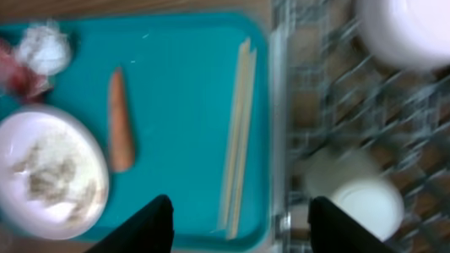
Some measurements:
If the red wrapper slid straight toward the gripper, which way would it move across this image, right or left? Right.
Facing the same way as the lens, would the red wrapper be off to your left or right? Left.
